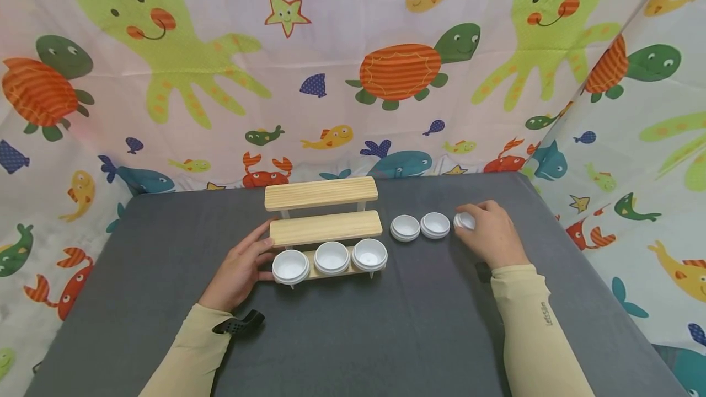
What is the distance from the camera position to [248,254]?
0.44 metres

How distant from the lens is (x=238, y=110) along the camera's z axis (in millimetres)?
508

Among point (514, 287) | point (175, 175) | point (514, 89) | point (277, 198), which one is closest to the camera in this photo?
point (514, 287)

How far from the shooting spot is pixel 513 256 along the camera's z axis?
16.63 inches

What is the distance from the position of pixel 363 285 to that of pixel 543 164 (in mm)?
636

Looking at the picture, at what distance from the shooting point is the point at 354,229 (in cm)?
47.0

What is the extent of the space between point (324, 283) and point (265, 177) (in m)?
0.32

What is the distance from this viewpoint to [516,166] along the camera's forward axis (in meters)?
0.72

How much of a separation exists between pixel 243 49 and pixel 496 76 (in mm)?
451

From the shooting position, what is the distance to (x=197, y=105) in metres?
0.49

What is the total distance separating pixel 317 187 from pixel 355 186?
0.07m

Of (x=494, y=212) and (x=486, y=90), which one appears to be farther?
(x=486, y=90)

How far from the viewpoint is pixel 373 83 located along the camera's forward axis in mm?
489

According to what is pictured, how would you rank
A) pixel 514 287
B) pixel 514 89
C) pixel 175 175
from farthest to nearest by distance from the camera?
pixel 175 175
pixel 514 89
pixel 514 287

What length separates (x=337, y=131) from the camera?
0.57 metres

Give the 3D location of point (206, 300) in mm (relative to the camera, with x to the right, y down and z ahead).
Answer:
(-222, 173, 409)

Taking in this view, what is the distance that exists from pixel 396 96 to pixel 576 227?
522mm

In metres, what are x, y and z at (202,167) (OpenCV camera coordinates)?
(-0.343, -0.080, 0.618)

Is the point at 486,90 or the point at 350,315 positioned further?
the point at 486,90

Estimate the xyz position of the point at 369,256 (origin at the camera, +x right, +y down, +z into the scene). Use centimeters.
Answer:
(3.0, 10.9, 45.2)

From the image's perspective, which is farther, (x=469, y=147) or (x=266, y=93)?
(x=469, y=147)

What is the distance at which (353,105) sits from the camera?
52.5cm

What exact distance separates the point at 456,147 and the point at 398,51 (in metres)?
0.29
